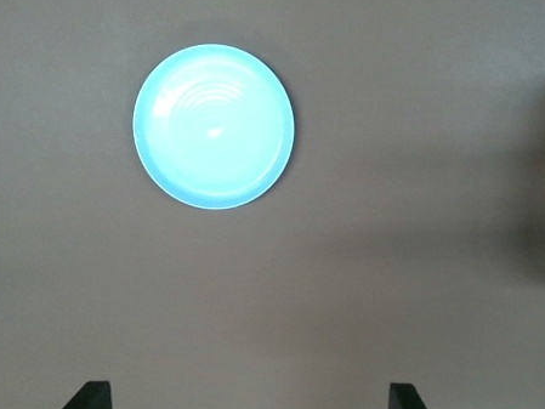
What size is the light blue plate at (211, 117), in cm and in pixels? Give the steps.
Real size ≈ 18.4 cm
Opposite edges: (213, 45), (213, 208)
Size in pixels = 208 - 45 = 163 px
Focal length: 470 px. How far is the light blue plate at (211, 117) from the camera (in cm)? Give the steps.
Depth = focal length * real size / size in pixels = 470 * 18.4 / 163 = 53.1 cm
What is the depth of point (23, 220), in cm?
58.9
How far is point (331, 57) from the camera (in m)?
0.531
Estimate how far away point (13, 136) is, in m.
0.565
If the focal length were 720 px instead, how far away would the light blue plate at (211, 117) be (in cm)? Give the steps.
Depth = focal length * real size / size in pixels = 720 * 18.4 / 163 = 81.3 cm
